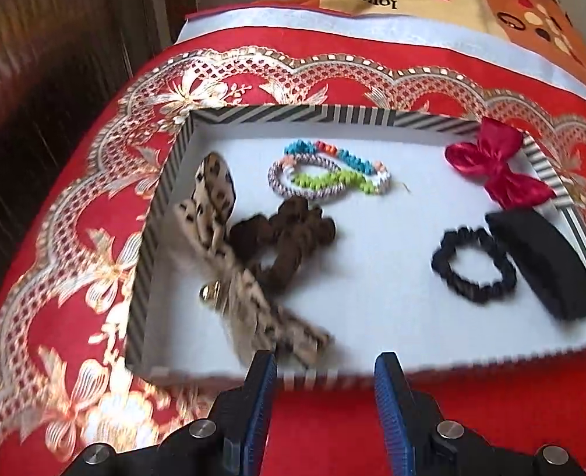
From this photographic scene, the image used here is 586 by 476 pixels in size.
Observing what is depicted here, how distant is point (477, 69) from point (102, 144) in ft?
1.407

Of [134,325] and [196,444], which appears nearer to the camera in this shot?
[196,444]

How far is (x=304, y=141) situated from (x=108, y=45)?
44.4cm

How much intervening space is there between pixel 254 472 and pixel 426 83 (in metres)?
0.391

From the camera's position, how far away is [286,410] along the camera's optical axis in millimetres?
182

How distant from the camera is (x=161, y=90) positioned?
1.224ft

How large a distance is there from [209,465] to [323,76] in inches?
14.61

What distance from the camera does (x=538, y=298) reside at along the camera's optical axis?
0.221m

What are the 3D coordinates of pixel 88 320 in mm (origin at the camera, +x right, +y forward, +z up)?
(-142, 214, -52)

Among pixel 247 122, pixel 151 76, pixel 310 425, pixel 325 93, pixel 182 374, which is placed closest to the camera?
pixel 182 374

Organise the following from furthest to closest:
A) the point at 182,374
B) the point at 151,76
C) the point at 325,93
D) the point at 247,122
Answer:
1. the point at 151,76
2. the point at 325,93
3. the point at 247,122
4. the point at 182,374

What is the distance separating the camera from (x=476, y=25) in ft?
1.223

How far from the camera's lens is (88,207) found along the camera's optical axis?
0.277 m

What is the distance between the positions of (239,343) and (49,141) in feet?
1.428

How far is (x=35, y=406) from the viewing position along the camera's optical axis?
6.88 inches

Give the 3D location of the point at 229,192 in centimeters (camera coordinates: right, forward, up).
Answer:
(-3.9, 21.8, 2.8)

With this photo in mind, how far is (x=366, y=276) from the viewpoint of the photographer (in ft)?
0.768

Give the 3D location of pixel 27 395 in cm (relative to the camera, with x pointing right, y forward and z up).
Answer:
(-18.6, 17.8, -9.9)

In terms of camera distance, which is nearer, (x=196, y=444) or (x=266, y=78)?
(x=196, y=444)

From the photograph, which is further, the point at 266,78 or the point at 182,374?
the point at 266,78

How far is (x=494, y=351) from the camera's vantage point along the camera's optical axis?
200 millimetres

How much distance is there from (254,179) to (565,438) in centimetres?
30.3

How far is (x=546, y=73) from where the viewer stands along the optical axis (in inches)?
14.12
